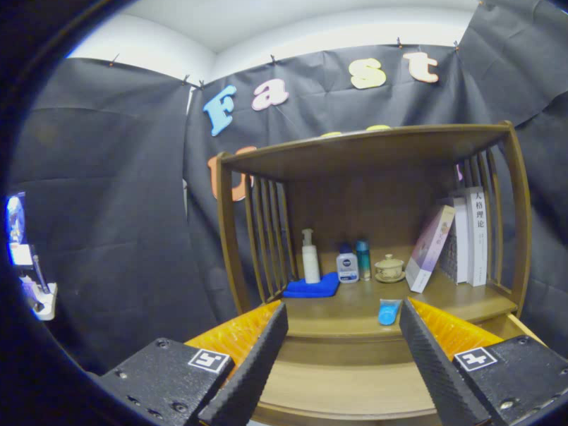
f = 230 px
From where the picture was taken, the point at x=518, y=260 is about 21.7cm away.
Subtracting the depth of the point at x=287, y=207 from that of the point at x=185, y=131 gives 54.1cm.
Taking depth into account, the point at x=192, y=240 and the point at x=518, y=260 are 134.0cm apart.
The camera sees the point at x=391, y=260 at a depth of 55.7cm.
